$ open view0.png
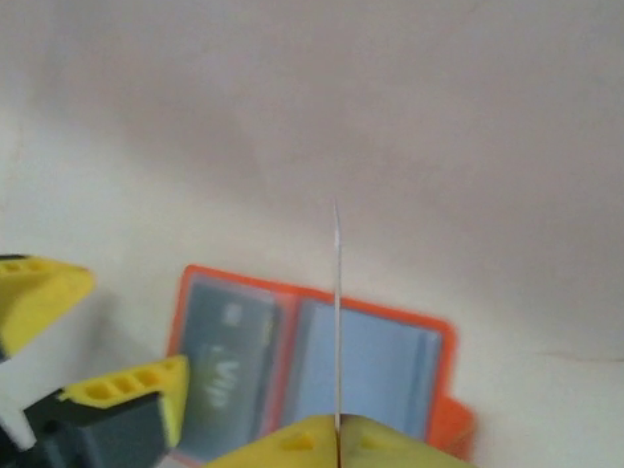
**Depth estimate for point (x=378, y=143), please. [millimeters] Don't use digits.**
Two hundred forty-one millimetres

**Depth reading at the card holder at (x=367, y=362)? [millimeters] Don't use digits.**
Two hundred twenty-eight millimetres

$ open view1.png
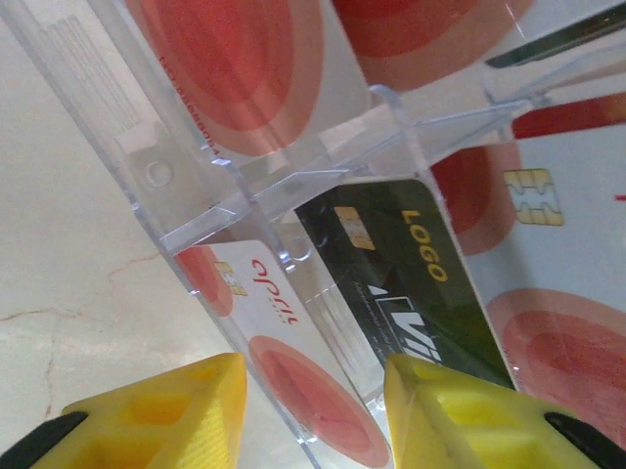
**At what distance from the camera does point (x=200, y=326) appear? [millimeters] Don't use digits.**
One hundred thirty-one millimetres

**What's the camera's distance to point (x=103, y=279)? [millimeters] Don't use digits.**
One hundred twenty millimetres

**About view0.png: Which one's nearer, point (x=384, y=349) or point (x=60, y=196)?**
Point (x=384, y=349)

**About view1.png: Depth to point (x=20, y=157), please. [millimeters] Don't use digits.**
One hundred eight millimetres

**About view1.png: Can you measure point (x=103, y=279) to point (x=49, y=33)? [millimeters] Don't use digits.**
Seventy-one millimetres

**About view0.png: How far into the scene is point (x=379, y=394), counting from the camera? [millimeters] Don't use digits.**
Two hundred twenty-three millimetres

